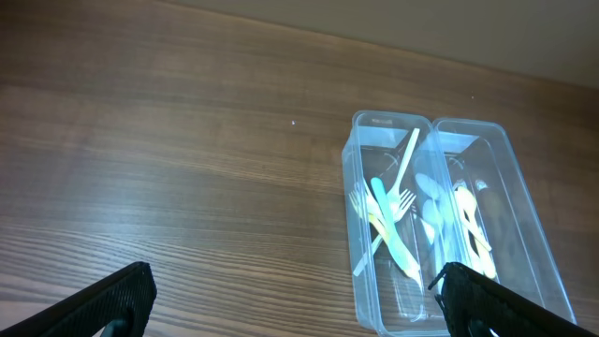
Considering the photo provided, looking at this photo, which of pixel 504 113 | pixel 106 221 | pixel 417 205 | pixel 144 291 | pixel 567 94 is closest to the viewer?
pixel 144 291

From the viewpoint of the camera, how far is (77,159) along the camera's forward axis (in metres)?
0.464

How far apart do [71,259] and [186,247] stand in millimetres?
148

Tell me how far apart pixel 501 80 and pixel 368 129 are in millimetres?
442

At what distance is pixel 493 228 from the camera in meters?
0.523

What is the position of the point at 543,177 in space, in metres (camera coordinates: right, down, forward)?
(0.484, 0.016, 0.598)

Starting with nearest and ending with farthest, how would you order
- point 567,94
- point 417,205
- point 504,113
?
point 417,205 → point 504,113 → point 567,94

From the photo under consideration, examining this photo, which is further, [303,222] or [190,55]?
[190,55]

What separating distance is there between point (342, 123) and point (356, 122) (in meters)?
0.124

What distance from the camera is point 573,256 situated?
20.87 inches

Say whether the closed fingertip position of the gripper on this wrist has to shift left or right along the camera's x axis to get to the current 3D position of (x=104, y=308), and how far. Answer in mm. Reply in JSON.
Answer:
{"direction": "left", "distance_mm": 46}

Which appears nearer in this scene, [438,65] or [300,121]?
[300,121]

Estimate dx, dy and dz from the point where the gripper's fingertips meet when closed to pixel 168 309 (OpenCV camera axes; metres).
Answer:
(-0.171, 0.151, 0.301)

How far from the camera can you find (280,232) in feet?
1.525

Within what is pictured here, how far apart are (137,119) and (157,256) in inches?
9.36

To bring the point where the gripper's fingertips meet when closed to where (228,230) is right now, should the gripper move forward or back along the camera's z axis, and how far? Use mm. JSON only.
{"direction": "forward", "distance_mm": 359}

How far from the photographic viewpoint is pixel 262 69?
1.975 feet

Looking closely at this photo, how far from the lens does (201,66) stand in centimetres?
58.1

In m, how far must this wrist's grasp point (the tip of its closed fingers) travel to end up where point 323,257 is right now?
0.379

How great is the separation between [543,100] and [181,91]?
0.796 metres

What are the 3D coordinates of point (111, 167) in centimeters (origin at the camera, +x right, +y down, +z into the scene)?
(-29.2, -0.3, 46.8)

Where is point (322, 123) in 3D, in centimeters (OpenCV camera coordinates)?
(4.2, -8.6, 56.8)

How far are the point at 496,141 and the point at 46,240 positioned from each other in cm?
69.3

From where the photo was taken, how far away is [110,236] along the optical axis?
1.391 feet

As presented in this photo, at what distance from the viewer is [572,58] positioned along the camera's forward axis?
0.679 m

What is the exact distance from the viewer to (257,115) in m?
0.553

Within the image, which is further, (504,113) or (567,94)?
(567,94)
